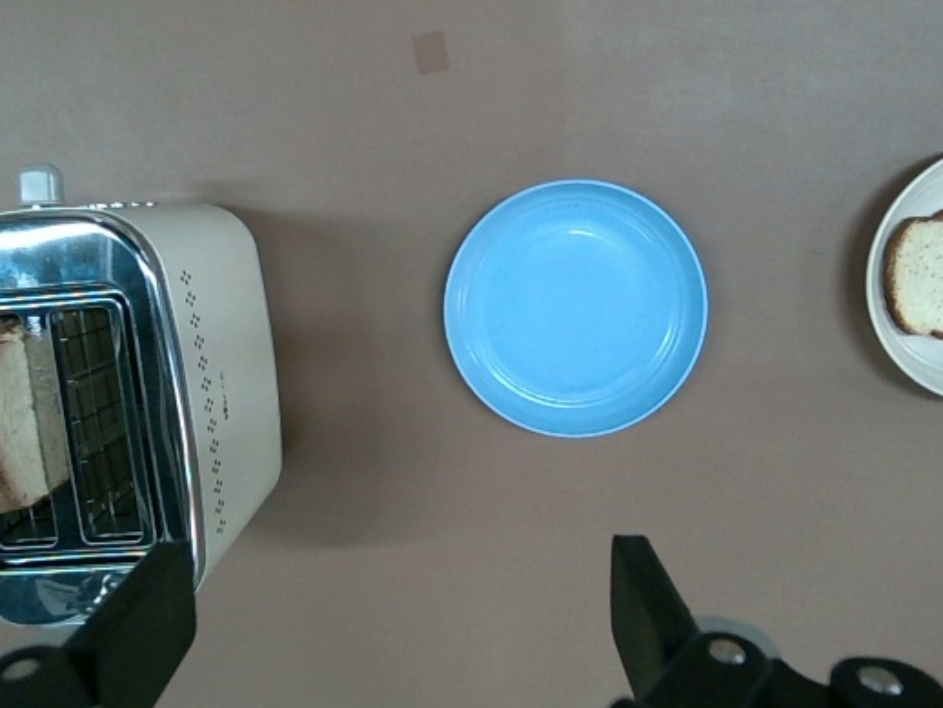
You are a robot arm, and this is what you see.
Operator: Say the depth of the blue plate at 577,303. (Unit: millimeters)
Robot: 550
Operator: The blue plate at 577,303 less wide than 300 mm?
Robot: Yes.
Operator: Estimate the real-world distance between the blue plate at 577,303 and the toaster at 141,293. (Unit: millimeters)
Robot: 315
